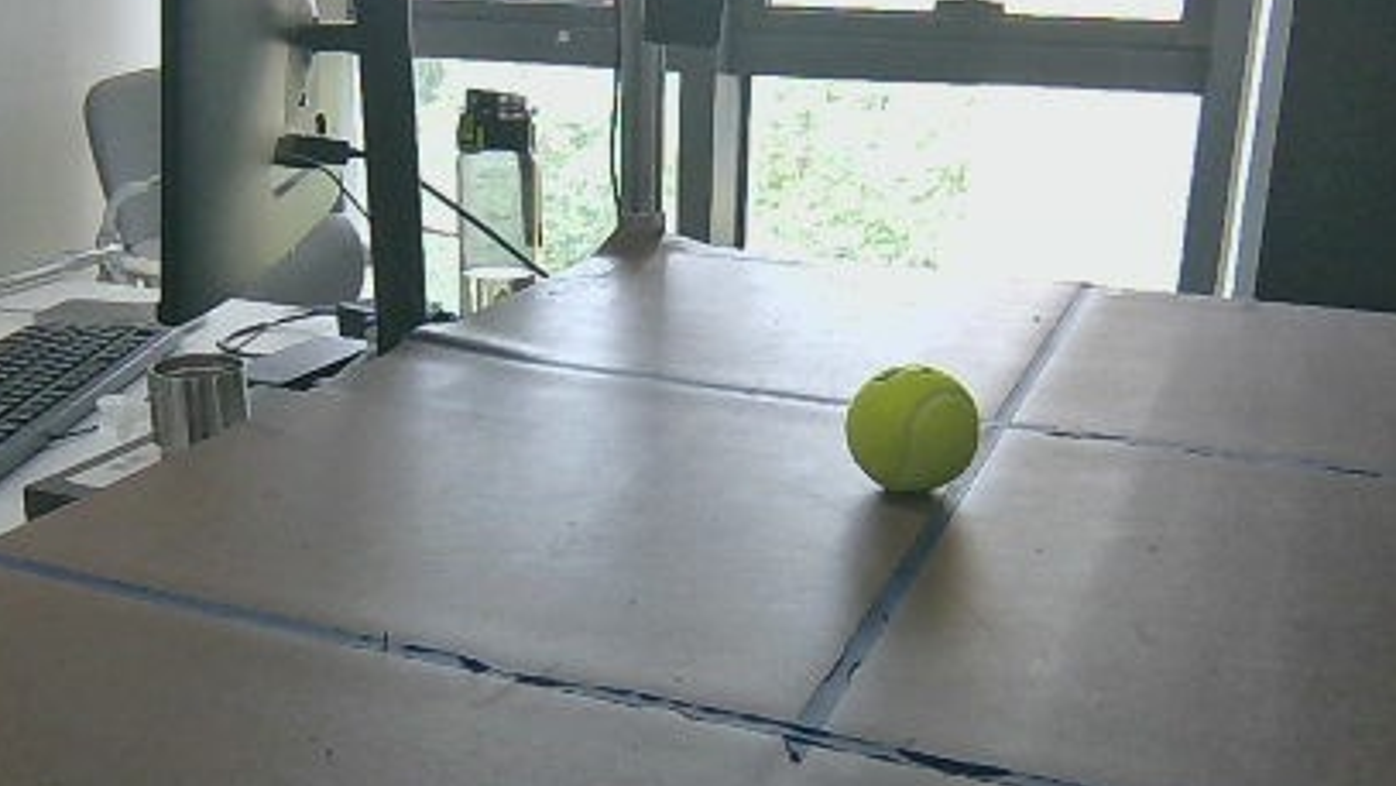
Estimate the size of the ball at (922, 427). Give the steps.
True span ≈ 6.7 cm
Edges: (845, 427), (979, 427)
Span in pixels = 979 - 845 = 134 px
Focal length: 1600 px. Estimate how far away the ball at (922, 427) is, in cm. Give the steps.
Distance = focal length × true span / span in pixels = 1600 × 6.7 / 134 = 80.0 cm
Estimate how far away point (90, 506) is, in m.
0.797
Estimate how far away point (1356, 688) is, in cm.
63.0
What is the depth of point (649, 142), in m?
1.451
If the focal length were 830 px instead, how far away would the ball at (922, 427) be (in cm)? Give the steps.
Distance = focal length × true span / span in pixels = 830 × 6.7 / 134 = 41.5 cm
